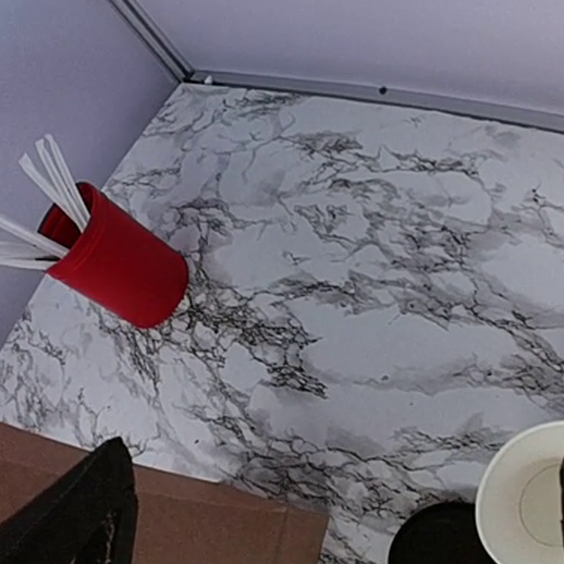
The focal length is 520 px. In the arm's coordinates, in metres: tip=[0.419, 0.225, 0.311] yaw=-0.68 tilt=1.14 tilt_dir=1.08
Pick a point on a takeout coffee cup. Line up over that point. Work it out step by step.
Takeout coffee cup: at (521, 492)
Spot straight below the gripper: (489, 512)
Error right in the image: about 0.018 m
Error up in the image: about 0.008 m
Image right, in the arm's axes = (cos(yaw), sin(yaw)) = (cos(-0.68), sin(-0.68)) = (0.778, -0.629)
Image up, in the arm's axes = (-sin(yaw), cos(yaw)) = (0.629, 0.778)
Move = error right * image right + error up * image up = 0.018 * (0.778, -0.629) + 0.008 * (0.629, 0.778) = (0.019, -0.005) m
Target = tip + move = (0.419, 0.225) + (0.019, -0.005) = (0.438, 0.220) m
Length of the move = sqrt(0.019^2 + (-0.005)^2) = 0.01965 m
Lined up to begin with (within 0.02 m)? 0.01965 < 0.02, so yes
